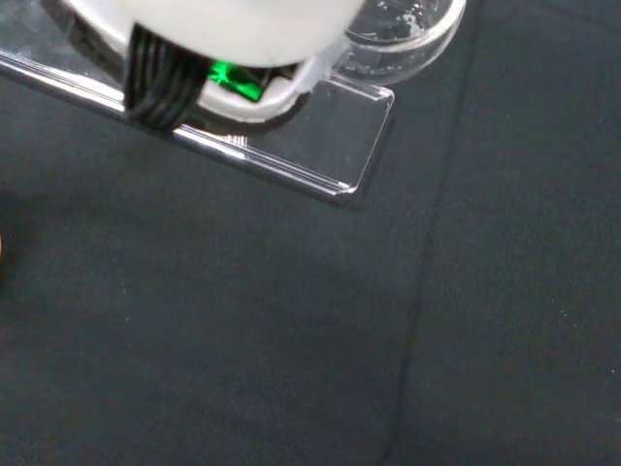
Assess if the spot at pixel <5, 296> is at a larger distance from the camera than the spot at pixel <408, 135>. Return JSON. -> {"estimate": false}
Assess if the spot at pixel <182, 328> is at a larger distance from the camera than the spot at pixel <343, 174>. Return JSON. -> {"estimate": false}
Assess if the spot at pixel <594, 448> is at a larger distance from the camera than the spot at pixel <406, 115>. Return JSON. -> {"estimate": false}
